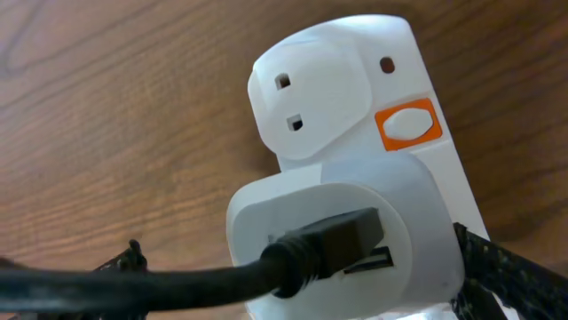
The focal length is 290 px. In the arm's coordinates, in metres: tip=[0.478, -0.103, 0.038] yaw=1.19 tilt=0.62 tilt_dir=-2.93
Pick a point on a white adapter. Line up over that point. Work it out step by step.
White adapter: pixel (328, 204)
Spot straight below the gripper: (318, 238)
Gap right in the picture ≈ 0.019 m
Gap up in the picture ≈ 0.020 m
Picture right, in the arm's axes = (cos(yaw), sin(yaw)) = (cos(1.19), sin(1.19)) = (0.372, 0.928)
Picture up, in the arm's axes = (-sin(yaw), cos(yaw)) = (-0.928, 0.372)
Move = gap right × picture right + gap up × picture up = 0.019 × (0.372, 0.928) + 0.020 × (-0.928, 0.372) = (-0.011, 0.025) m
New position = tip + move = (0.478, -0.103) + (-0.011, 0.025) = (0.467, -0.078) m
Distance to move = √((-0.011)² + 0.025²) = 0.027 m
Lined up to begin with (within 0.02 m)? 0.027 ≥ 0.02, so no
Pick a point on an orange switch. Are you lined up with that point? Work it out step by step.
Orange switch: pixel (408, 124)
Spot straight below the gripper: (318, 238)
Gap right in the picture ≈ 0.040 m
Gap up in the picture ≈ 0.047 m
Picture right, in the arm's axes = (cos(yaw), sin(yaw)) = (cos(1.19), sin(1.19)) = (0.372, 0.928)
Picture up, in the arm's axes = (-sin(yaw), cos(yaw)) = (-0.928, 0.372)
Move = gap right × picture right + gap up × picture up = 0.040 × (0.372, 0.928) + 0.047 × (-0.928, 0.372) = (-0.029, 0.055) m
New position = tip + move = (0.478, -0.103) + (-0.029, 0.055) = (0.449, -0.048) m
Distance to move = √((-0.029)² + 0.055²) = 0.062 m
Lined up (within 0.02 m)? 0.062 ≥ 0.02, so no
